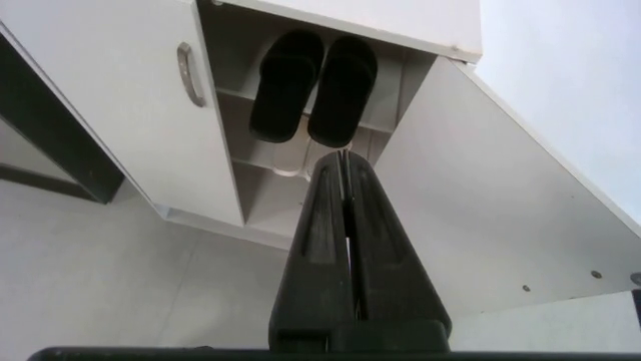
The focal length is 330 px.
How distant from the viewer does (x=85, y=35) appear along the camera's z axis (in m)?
0.433

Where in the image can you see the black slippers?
(343, 92)

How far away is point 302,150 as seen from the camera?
75.0cm

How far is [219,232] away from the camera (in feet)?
3.480

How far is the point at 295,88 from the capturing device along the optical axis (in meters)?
0.545

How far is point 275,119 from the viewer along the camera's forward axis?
54.4cm

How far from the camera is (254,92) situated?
1.838ft

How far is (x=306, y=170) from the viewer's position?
0.727 meters
